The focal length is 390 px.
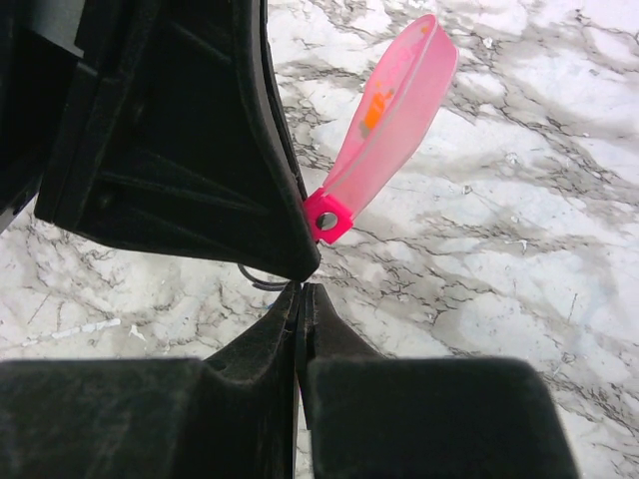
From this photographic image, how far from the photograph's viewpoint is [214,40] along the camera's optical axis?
0.09 metres

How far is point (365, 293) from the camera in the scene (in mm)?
294

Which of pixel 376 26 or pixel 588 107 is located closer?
pixel 588 107

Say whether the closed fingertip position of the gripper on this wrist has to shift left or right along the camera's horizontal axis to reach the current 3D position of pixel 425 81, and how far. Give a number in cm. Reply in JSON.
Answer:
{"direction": "right", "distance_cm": 4.1}

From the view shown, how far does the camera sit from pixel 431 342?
0.28 meters

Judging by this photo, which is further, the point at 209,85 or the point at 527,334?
the point at 527,334

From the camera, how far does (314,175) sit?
336mm

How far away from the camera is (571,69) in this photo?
33.0cm

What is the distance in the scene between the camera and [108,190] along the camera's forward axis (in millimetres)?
108

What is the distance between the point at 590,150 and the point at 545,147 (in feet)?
0.11

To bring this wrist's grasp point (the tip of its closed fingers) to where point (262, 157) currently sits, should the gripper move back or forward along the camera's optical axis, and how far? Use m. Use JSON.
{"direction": "back", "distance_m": 0.040}

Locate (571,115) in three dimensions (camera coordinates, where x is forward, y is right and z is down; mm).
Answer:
(315, 203, -102)

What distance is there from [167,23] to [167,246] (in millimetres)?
62

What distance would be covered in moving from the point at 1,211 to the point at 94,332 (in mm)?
275

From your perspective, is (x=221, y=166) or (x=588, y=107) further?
(x=588, y=107)

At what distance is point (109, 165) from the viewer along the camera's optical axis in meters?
0.10

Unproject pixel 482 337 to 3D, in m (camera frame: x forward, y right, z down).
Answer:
(0.270, 0.111, 0.067)

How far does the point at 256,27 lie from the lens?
8.5 centimetres

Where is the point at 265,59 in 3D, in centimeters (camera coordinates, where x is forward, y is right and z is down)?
(10.7, -1.5, -5.0)

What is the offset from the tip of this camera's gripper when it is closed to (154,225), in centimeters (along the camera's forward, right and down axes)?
(-3.1, -4.3, -2.3)

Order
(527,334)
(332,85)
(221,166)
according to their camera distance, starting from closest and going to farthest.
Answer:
1. (221,166)
2. (527,334)
3. (332,85)

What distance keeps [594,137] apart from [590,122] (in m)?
0.01

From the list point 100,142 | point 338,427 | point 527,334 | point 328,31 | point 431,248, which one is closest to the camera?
point 338,427

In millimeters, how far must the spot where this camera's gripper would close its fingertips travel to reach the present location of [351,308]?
149

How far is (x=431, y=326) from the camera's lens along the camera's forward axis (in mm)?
278

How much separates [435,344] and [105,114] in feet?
0.82

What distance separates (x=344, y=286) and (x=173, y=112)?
219mm
